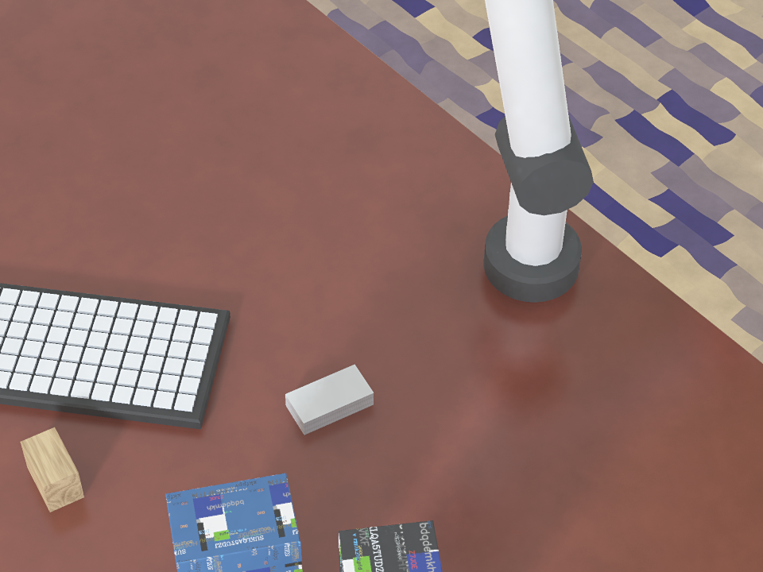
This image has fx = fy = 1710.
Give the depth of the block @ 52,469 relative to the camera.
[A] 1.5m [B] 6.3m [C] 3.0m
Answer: [A] 1.5m
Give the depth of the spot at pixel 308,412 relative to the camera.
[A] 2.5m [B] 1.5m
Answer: [B] 1.5m
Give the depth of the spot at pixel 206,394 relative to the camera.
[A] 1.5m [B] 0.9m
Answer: [A] 1.5m
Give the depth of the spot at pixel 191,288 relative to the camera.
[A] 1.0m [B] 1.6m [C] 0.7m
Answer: [B] 1.6m
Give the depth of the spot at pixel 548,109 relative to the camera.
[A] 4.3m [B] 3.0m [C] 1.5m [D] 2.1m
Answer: [C] 1.5m
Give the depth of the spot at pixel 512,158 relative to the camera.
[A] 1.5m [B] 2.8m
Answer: [A] 1.5m
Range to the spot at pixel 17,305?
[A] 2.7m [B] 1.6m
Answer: [B] 1.6m
